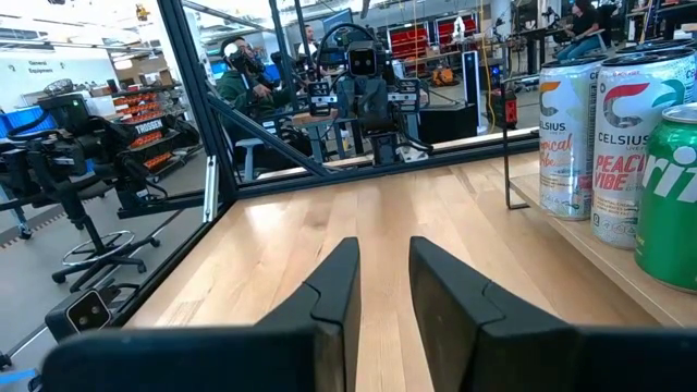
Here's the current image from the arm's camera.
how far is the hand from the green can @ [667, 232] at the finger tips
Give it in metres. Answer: about 0.246 m
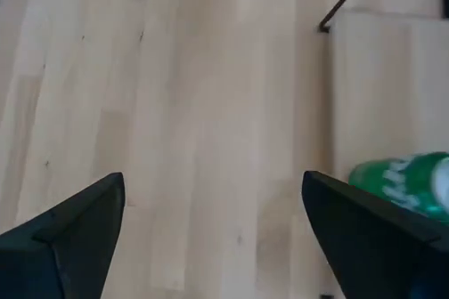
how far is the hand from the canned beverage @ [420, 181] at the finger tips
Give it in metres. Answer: about 0.249 m
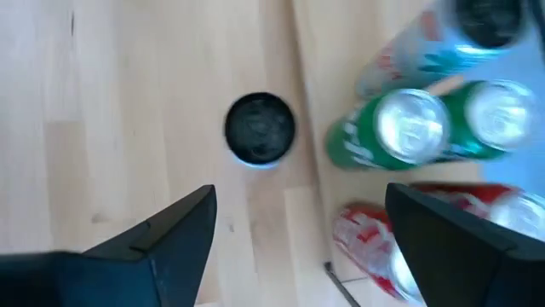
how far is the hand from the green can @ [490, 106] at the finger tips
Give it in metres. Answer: about 0.189 m
